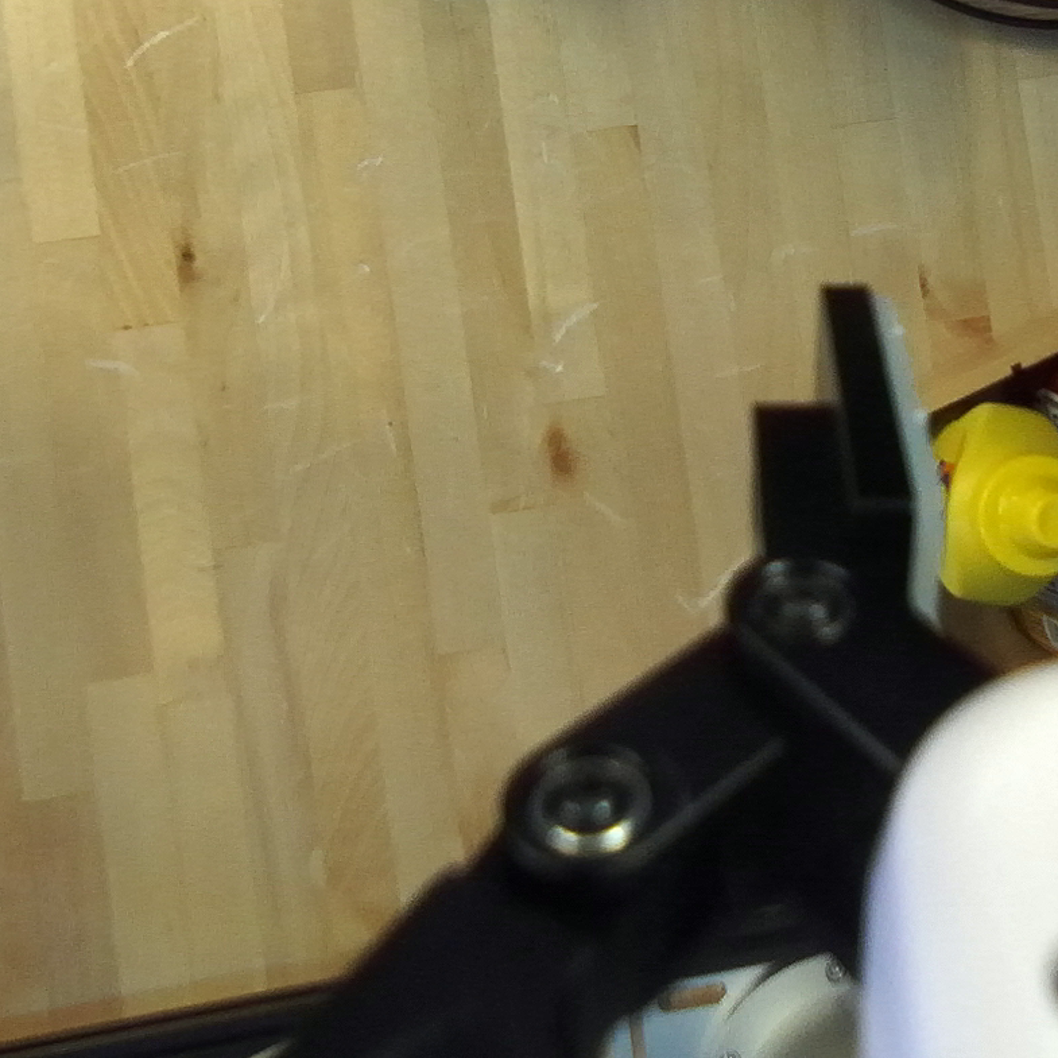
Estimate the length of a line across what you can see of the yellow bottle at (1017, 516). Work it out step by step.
True size ≈ 6.8 cm
Edges: (1012, 406), (1022, 601)
Size in the image = √((1022 - 1012)² + (601 - 406)²) = 195 px
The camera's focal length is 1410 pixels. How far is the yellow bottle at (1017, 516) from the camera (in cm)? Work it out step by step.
Distance = focal length × true size / size in the image = 1410 × 6.8 / 195 = 49.2 cm
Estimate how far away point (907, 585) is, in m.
0.121
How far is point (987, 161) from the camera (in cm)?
61.8
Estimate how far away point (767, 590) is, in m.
0.117
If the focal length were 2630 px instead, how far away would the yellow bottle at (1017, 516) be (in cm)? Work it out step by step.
Distance = focal length × true size / size in the image = 2630 × 6.8 / 195 = 91.7 cm
